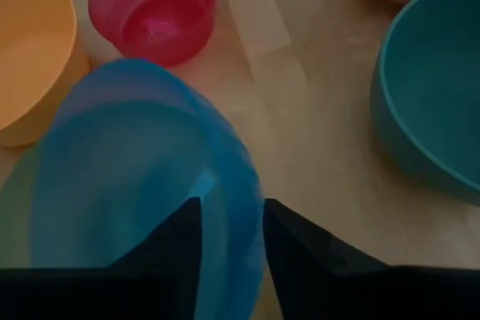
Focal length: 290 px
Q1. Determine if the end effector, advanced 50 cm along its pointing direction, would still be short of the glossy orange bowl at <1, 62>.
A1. no

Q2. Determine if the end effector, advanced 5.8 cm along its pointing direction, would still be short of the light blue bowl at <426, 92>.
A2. yes

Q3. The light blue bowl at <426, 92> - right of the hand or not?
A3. yes

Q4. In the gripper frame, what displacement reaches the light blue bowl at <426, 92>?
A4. right 16.2 cm; up 2.8 cm; forward 12.8 cm

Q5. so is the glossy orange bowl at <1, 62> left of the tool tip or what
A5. yes

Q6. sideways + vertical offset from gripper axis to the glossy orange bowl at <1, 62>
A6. left 22.9 cm; up 4.7 cm

